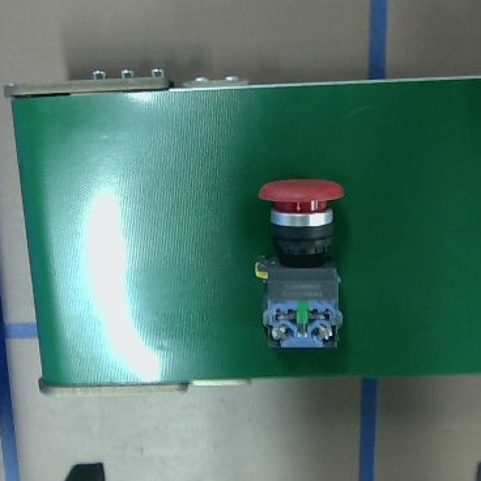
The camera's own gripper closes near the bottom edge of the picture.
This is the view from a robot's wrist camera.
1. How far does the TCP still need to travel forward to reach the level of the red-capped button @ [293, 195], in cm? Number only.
13.0
